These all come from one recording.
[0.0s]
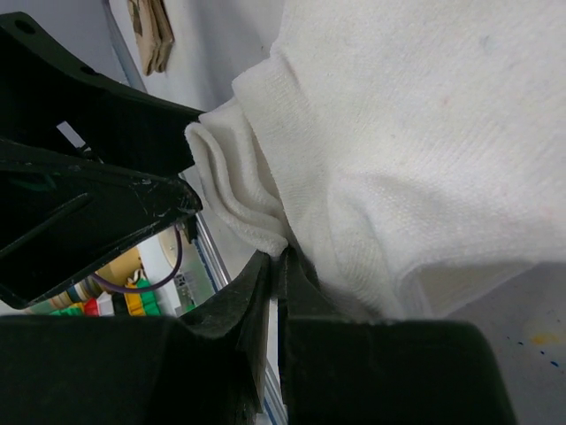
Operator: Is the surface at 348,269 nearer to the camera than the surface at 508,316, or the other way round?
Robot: The surface at 508,316 is closer to the camera.
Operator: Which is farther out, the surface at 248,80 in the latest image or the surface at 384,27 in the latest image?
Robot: Looks like the surface at 248,80 in the latest image.
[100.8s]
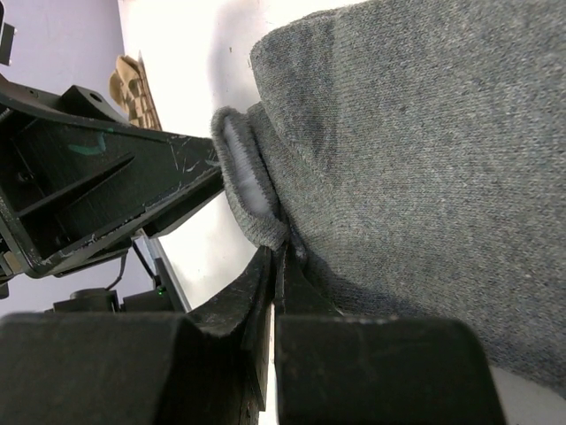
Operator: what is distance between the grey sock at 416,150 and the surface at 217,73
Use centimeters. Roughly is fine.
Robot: About 16 cm, straight-line.
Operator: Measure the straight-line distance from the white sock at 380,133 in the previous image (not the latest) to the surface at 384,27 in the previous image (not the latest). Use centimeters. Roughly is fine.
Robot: Roughly 2 cm in a straight line.
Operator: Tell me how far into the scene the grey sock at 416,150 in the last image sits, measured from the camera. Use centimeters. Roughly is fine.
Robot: That's 9 cm.
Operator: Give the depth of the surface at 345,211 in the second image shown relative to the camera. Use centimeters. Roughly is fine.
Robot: Somewhere near 11 cm.
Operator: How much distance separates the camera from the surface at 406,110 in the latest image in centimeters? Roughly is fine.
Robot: Depth: 9 cm.
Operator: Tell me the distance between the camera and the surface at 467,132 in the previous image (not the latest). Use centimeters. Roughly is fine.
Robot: 6 cm from the camera.
